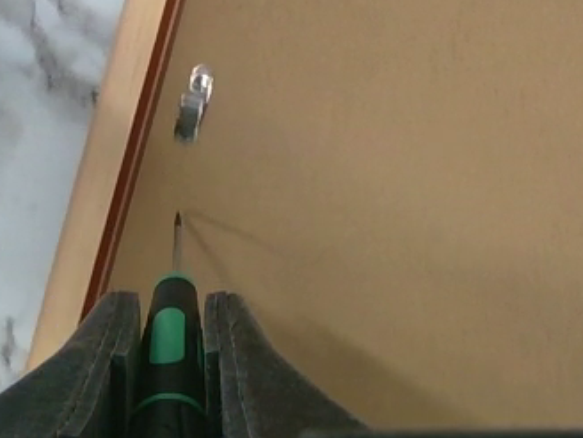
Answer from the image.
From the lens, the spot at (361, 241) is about 7.8 inches away.
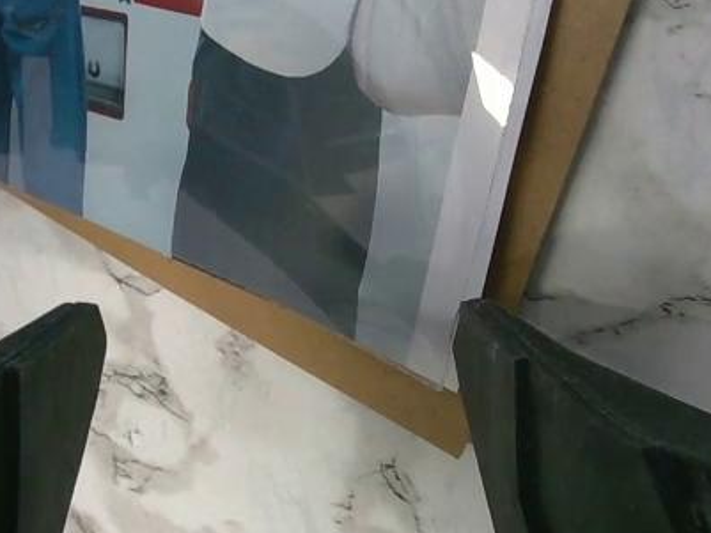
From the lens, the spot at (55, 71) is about 8.4 inches away.
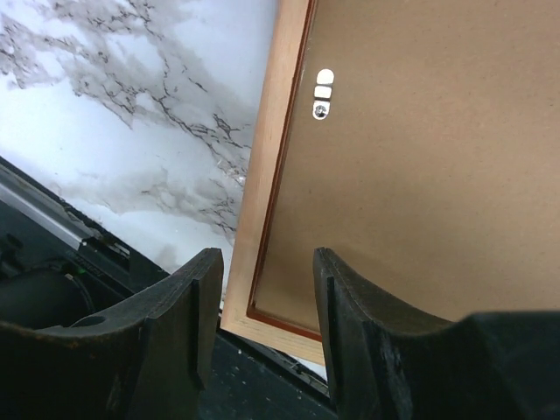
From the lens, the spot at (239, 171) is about 7.8 inches away.
